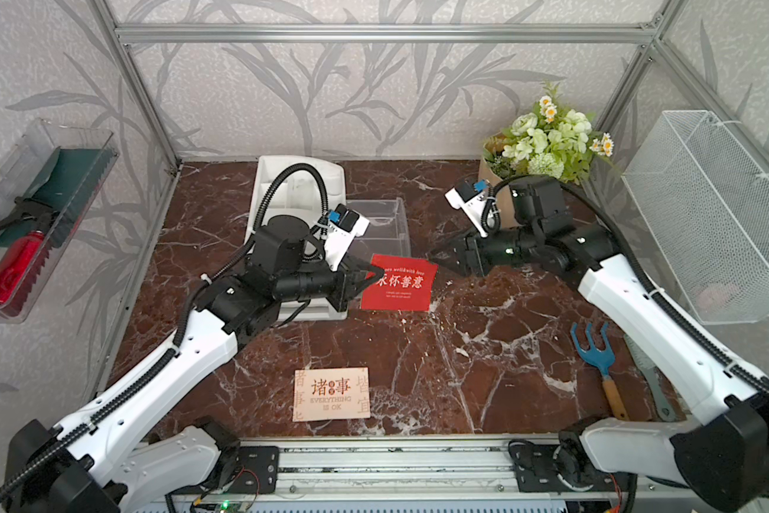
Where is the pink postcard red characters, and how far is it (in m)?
(320, 393), 0.836 m
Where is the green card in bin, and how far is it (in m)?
(77, 179), 0.694 m
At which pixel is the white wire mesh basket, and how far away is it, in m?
(749, 258), 0.616 m
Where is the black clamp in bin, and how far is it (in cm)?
(41, 213), 67.2 cm
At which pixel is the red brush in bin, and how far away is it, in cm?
(15, 279), 59.0 cm
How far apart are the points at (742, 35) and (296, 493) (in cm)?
111.6
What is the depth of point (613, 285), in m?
0.504
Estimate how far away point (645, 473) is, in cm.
54.6
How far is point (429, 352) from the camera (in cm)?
88.8
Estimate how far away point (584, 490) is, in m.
0.719
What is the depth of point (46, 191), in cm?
71.7
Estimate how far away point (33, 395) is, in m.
0.753
